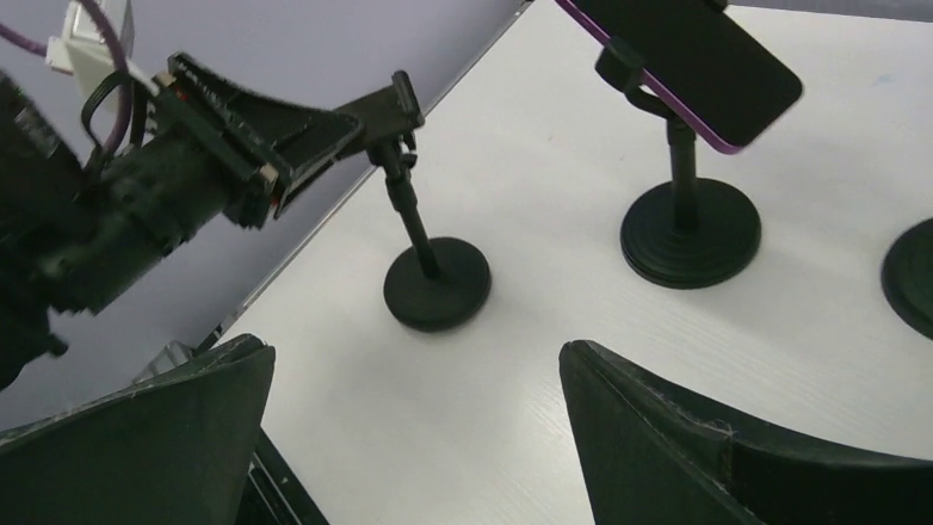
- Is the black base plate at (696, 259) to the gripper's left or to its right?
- Right, no doubt.
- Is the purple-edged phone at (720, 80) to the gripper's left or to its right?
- Right, no doubt.
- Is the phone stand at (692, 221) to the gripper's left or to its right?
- Right, no doubt.
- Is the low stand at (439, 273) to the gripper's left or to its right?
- Right, no doubt.
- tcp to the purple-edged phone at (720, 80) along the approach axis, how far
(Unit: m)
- 0.189 m in the pointing direction.
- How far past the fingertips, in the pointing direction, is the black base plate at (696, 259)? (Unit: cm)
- Roughly 21.1 cm.
